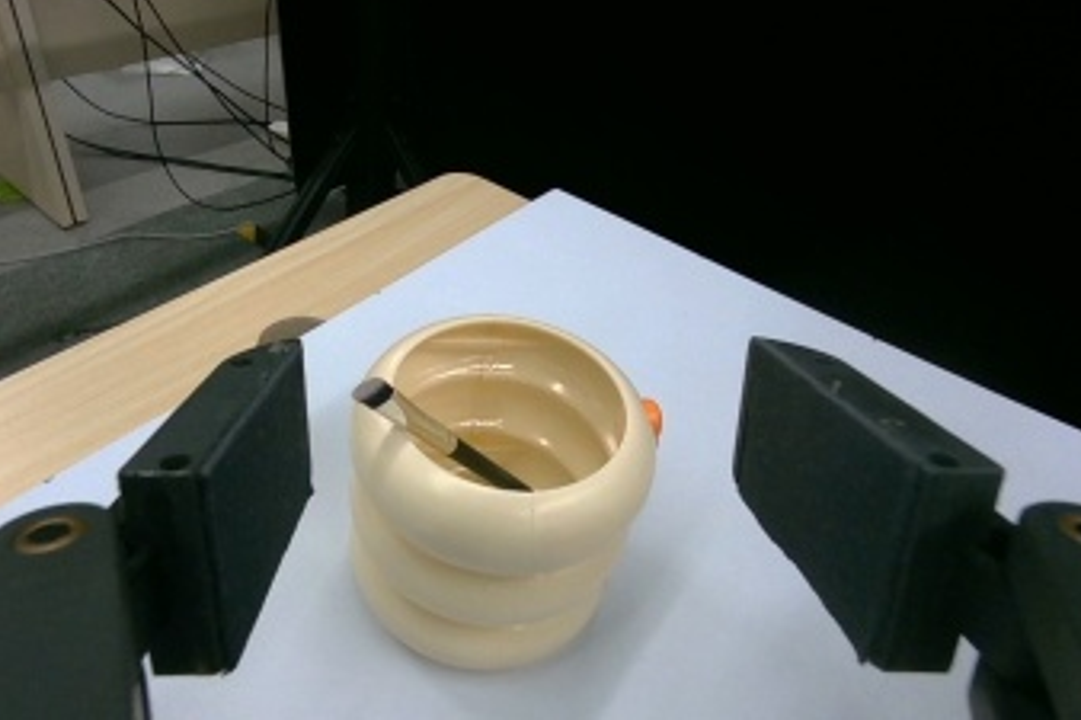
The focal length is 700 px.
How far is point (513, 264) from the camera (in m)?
0.461
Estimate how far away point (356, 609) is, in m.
0.269
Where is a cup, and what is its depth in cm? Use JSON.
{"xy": [506, 494], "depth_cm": 19.7}
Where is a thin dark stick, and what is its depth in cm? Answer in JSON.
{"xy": [433, 433], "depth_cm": 21.4}
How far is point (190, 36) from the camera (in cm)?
146.9
